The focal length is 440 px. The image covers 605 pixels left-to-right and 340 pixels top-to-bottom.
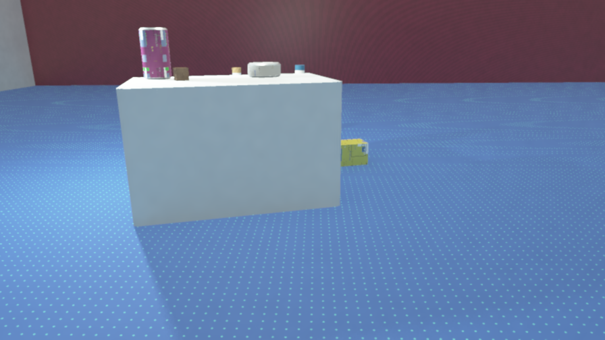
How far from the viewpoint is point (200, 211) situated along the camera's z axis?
38.51 inches

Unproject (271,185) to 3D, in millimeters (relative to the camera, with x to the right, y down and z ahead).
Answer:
(-72, 35, 1002)

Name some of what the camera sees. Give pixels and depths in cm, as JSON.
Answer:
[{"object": "cube", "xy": [181, 73], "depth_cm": 103.2}, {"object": "can", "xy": [264, 69], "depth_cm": 109.8}]

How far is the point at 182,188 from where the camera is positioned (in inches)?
37.58

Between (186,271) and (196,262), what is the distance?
3.3 centimetres

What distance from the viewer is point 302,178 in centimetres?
101.7

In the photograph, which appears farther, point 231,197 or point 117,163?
point 117,163

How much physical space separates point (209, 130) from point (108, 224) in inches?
12.18

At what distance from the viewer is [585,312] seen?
2.096 ft

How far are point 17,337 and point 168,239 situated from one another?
1.078ft

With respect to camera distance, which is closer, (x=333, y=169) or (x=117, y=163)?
(x=333, y=169)

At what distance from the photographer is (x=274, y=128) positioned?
3.176 feet

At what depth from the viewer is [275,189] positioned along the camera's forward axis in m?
1.007

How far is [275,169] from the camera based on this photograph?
3.264 ft

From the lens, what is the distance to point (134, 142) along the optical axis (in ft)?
2.964

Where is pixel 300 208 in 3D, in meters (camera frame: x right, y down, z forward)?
(-0.004, 0.090, 1.036)

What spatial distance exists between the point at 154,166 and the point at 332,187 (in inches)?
15.97
